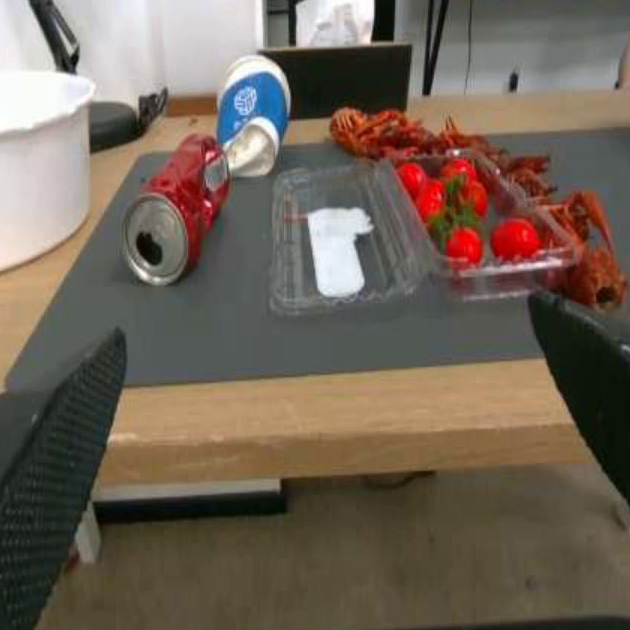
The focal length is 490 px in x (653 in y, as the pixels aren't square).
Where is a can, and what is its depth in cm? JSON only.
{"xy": [255, 92], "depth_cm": 57.1}
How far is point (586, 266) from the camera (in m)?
0.307
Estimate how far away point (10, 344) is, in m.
0.323
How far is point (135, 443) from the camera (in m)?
0.250
